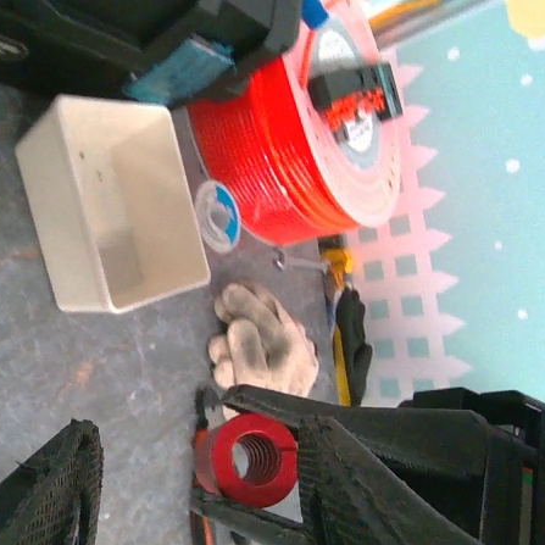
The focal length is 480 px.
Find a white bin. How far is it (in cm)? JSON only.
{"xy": [100, 161], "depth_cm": 41.2}
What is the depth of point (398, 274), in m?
0.706
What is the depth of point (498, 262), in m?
0.622
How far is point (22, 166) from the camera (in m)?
0.350
